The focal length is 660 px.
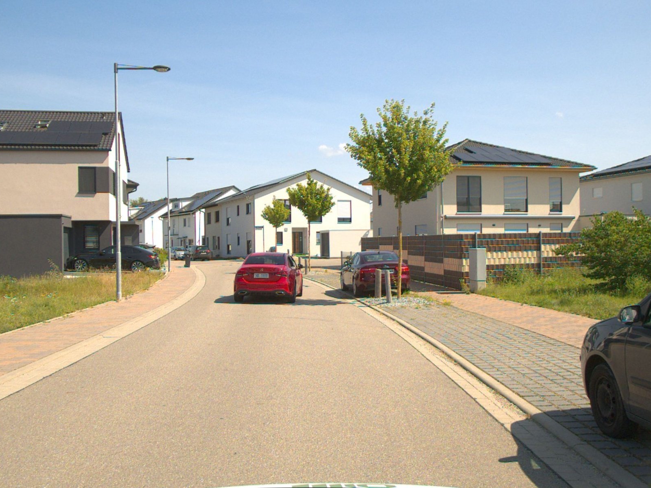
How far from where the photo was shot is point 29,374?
25.8ft

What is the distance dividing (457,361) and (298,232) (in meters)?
57.9

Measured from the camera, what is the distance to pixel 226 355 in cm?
946

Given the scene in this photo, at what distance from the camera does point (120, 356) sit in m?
9.19

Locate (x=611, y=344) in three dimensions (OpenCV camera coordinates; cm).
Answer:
(227, 76, 528)

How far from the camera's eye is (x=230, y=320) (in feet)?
46.4

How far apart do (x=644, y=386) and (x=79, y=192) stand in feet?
113

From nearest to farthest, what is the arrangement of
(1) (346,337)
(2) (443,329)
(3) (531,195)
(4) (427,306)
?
(1) (346,337) < (2) (443,329) < (4) (427,306) < (3) (531,195)

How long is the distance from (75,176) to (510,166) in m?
25.2

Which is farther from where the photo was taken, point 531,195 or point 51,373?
point 531,195

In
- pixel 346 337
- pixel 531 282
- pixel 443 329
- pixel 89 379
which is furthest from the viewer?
pixel 531 282

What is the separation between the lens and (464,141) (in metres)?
44.8

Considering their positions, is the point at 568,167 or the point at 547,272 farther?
the point at 568,167

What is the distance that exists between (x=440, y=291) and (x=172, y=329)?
466 inches

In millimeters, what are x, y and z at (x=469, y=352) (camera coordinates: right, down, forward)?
(2112, 1526, 9720)

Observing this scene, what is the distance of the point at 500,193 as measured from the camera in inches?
1586

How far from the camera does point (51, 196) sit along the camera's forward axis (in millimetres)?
34961

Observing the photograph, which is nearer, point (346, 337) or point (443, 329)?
point (346, 337)

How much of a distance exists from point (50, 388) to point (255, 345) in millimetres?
3839

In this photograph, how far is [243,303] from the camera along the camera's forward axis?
18729mm

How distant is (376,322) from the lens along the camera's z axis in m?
14.3

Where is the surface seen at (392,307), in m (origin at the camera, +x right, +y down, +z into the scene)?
(1.74, 1.59, 17.33)

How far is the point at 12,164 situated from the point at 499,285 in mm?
26311
